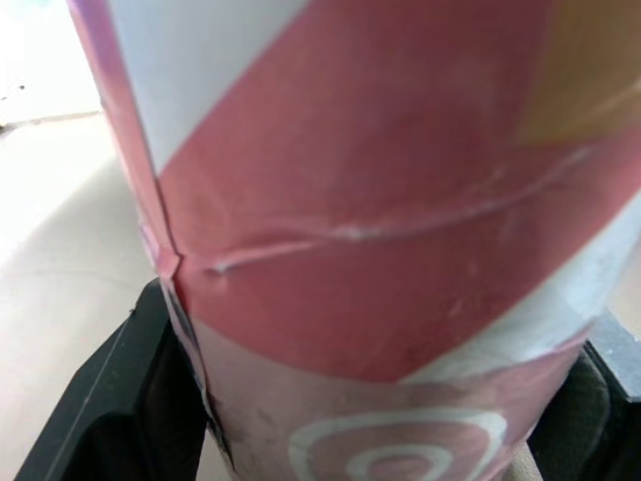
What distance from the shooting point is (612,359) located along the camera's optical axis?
6.3 centimetres

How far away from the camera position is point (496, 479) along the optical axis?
74mm

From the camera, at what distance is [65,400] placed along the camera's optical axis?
6.3 cm

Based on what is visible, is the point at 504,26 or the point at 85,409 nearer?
the point at 504,26

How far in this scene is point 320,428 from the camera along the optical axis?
0.06 m

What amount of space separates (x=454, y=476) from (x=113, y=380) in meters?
0.05

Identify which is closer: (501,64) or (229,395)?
(501,64)

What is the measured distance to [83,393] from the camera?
0.206 ft

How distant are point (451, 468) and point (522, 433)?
0.01m

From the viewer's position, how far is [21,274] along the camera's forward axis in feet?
0.51

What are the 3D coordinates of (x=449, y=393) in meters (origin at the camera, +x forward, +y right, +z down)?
(0.056, 0.016, 0.018)

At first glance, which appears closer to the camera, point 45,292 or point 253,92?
point 253,92

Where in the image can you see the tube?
(392,181)

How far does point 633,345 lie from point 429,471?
3.4 centimetres

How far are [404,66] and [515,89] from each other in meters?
0.01

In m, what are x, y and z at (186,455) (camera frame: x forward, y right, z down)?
(0.073, -0.021, 0.034)

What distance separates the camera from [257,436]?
0.206 feet

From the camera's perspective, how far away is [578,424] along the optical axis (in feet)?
0.21
